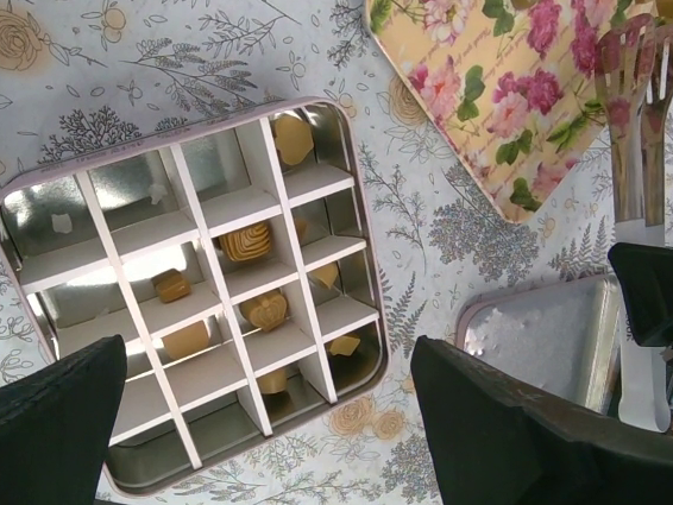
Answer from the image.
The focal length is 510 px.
Which direction and how far sideways to align the fingertips with the flowered tray at pixel (494, 61)? [centimeters] Just the number. Count right as positive.

+15.2

How far does the flowered tray at pixel (494, 61) lie from the point of view of this shot? [centimeters] Just the number.

35.0

